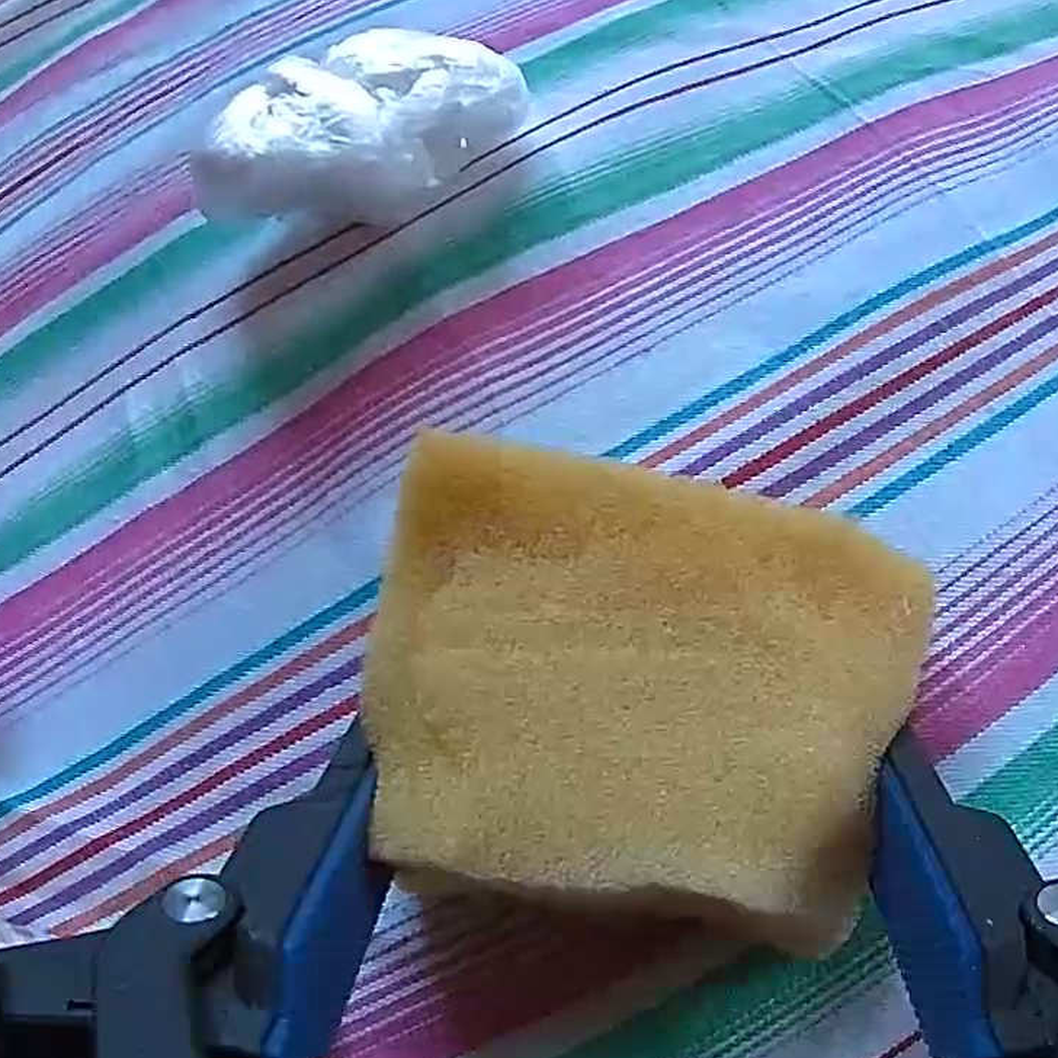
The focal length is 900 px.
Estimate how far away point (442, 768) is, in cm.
10.0
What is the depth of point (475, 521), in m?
0.111
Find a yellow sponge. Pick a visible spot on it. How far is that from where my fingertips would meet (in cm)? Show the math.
Where the fingertips would meet: at (633, 739), depth ≈ 12.9 cm
Yellow sponge: at (644, 692), depth ≈ 10.3 cm
Ahead = object depth - fingertip depth = 10.3 - 12.9 = -2.6 cm
Right of the fingertips ≈ 0.1 cm
Down from the fingertips ≈ -1.3 cm
Total distance = √(ahead² + right² + down²) = √((-2.6)² + 0.1² + (-1.3)²) = 2.9 cm
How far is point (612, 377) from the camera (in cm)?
15.6
